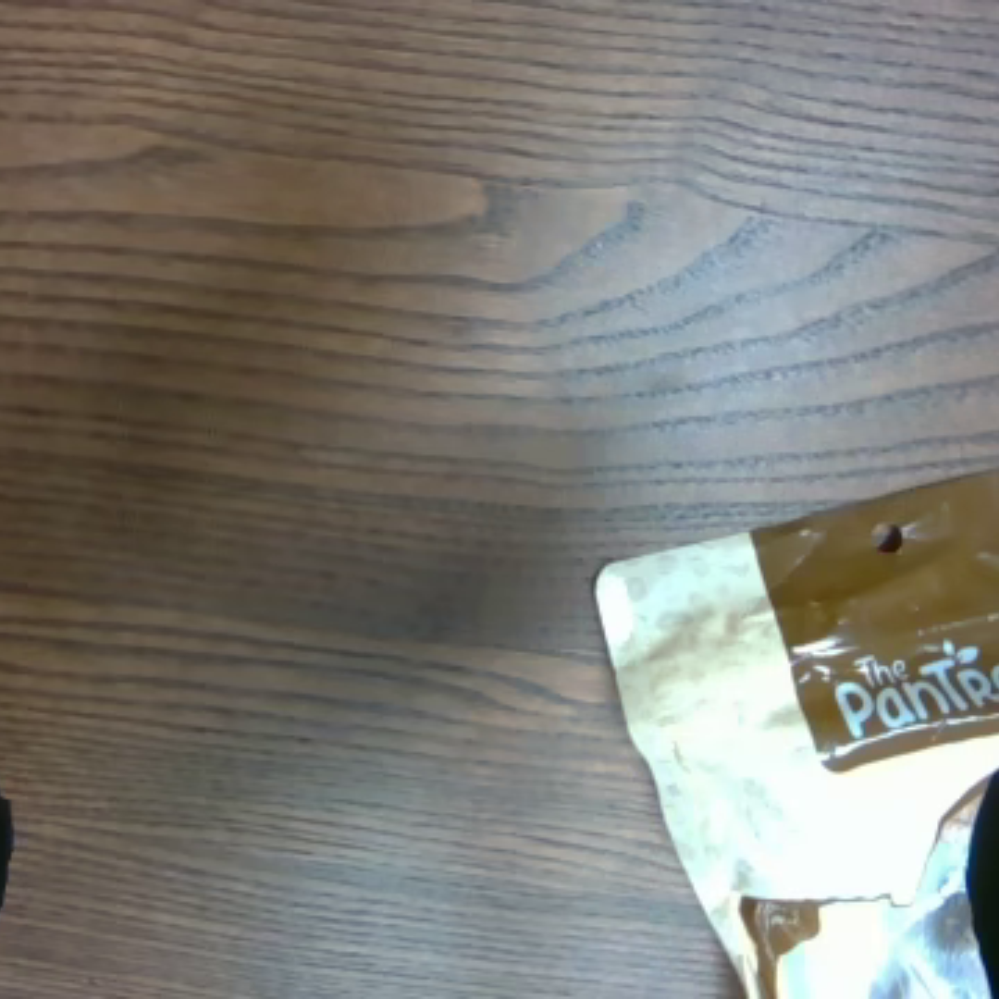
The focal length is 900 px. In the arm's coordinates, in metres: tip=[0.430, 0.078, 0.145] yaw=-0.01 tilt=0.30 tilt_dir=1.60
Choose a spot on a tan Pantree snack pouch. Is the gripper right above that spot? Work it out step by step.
Tan Pantree snack pouch: at (931, 636)
Where the gripper would land: (479, 537)
Gap right in the picture ~ 0.126 m
Gap up in the picture ~ -0.027 m
Picture right, in the arm's axes = (cos(yaw), sin(yaw)) = (cos(-0.01), sin(-0.01)) = (1.000, -0.010)
Picture up, in the arm's axes = (-sin(yaw), cos(yaw)) = (0.010, 1.000)
Move = gap right * picture right + gap up * picture up = 0.126 * (1.000, -0.010) + (-0.027) * (0.010, 1.000) = (0.126, -0.028) m
New position = tip + move = (0.430, 0.078) + (0.126, -0.028) = (0.556, 0.050) m
Length of the move = sqrt(0.126**2 + (-0.028)**2) = 0.129 m
Lined up (within 0.02 m)? 0.129 >= 0.02, so no
